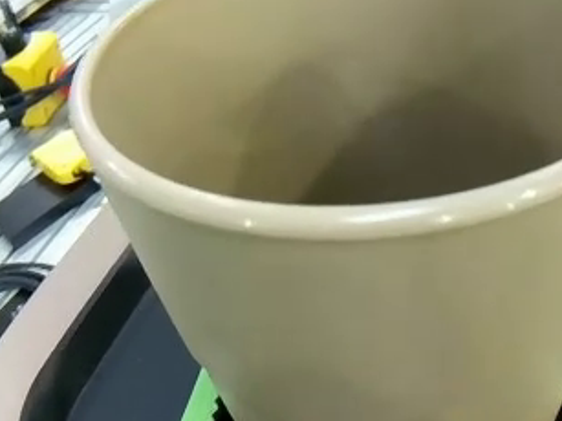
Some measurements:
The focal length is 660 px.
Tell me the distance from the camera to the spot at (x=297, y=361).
Roughly 0.076 m.
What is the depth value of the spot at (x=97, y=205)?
Roughly 0.580 m.
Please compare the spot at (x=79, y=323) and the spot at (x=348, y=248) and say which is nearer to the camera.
The spot at (x=348, y=248).
